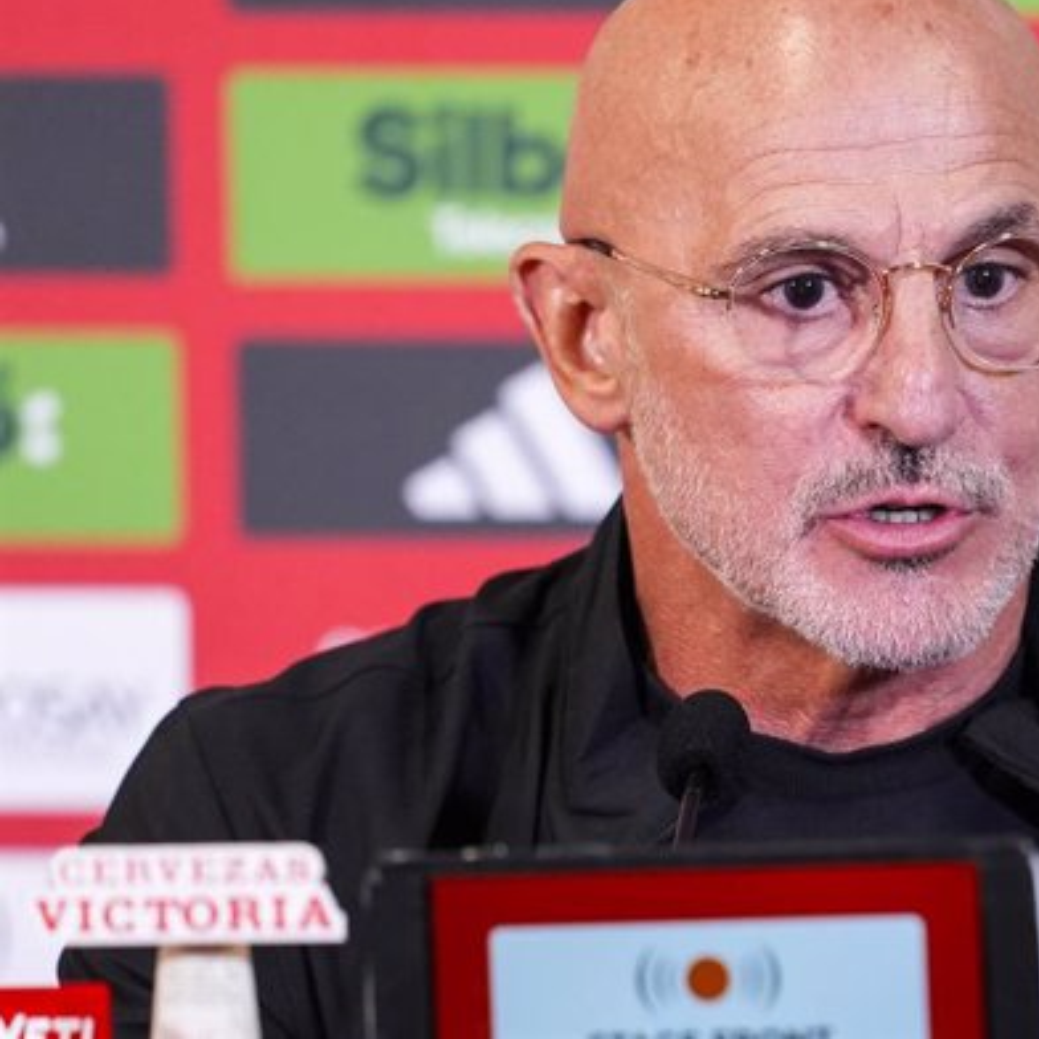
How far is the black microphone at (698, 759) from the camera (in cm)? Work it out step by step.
Edges: (713, 690), (684, 844)
Physical span across the line of sight ≈ 4.9 cm
Apparent span = √((713 − 684)² + (844 − 690)²) = 157 px
Focal length ≈ 15250 px
Depth = focal length × physical span / apparent span = 15250 × 4.9 / 157 = 476.0 cm
